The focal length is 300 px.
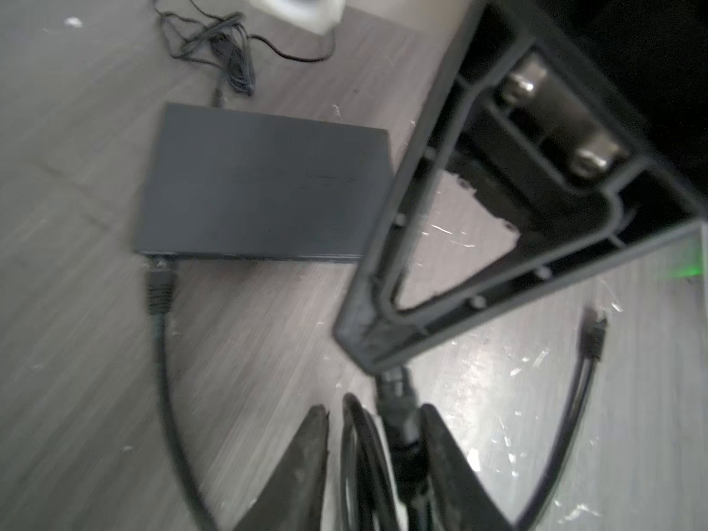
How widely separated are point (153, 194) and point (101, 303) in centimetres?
6.7

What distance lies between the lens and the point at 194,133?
0.659 feet

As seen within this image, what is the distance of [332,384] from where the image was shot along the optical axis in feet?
0.629

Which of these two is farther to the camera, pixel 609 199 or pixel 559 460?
pixel 559 460

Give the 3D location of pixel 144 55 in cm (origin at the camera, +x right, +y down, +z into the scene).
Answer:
(-17.0, -15.9, 24.4)

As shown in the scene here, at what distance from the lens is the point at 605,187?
59 mm

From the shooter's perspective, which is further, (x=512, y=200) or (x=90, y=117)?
(x=90, y=117)

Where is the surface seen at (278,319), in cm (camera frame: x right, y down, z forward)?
(-4.8, 3.3, 19.8)

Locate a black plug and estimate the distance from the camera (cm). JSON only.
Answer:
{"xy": [160, 280], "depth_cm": 17.7}

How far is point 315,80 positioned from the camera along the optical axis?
27.1 centimetres

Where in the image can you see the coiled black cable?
(362, 460)

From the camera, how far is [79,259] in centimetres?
18.8

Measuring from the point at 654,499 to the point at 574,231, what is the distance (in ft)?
0.890

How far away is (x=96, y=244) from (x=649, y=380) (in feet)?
1.378

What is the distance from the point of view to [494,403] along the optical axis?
0.207m

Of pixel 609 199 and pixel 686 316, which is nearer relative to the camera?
pixel 609 199

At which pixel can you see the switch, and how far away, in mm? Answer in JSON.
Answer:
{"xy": [256, 183], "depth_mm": 198}

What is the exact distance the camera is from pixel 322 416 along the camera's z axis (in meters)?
0.089

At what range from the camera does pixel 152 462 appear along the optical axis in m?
0.164

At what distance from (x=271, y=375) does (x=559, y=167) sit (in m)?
0.177
